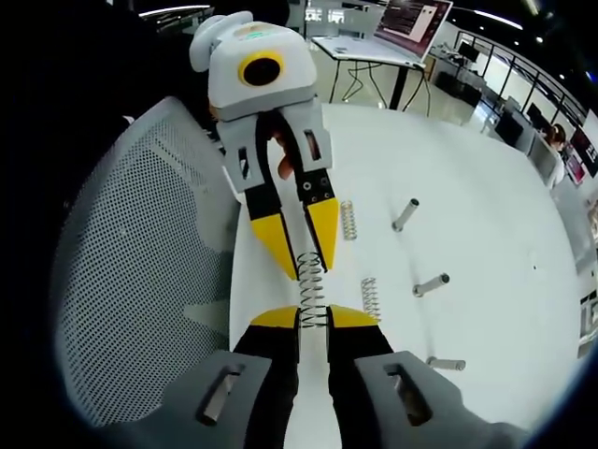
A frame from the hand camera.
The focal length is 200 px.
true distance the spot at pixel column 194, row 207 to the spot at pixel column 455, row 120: 351 centimeters.
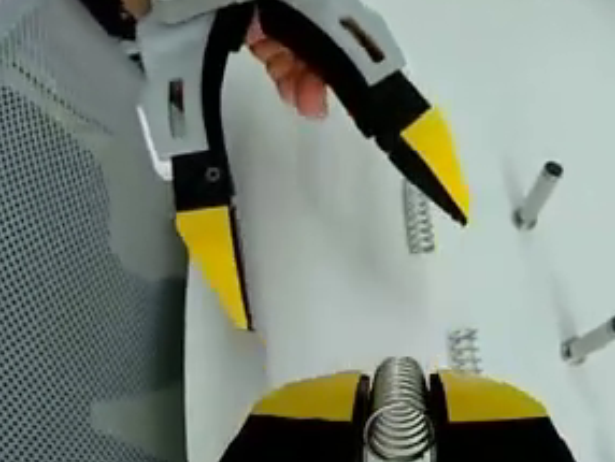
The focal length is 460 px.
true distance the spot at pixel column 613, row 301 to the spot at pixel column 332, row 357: 18 centimeters.
